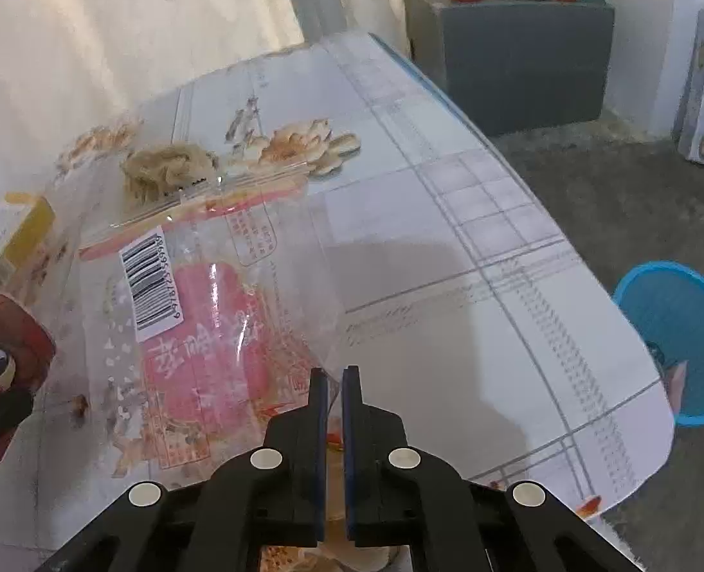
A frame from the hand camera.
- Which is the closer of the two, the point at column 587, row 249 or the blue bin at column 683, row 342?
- The blue bin at column 683, row 342 is closest.
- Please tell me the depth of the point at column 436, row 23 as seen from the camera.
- I'd estimate 744 mm.
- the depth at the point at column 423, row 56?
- Somewhere near 892 mm.
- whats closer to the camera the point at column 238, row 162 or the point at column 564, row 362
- The point at column 564, row 362 is closer to the camera.
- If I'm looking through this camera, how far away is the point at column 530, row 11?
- That's 700 mm.
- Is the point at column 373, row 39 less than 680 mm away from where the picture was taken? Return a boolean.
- True
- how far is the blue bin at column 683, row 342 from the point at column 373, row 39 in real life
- approx 633 mm
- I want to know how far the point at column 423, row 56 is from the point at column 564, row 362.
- About 960 mm, straight-line.
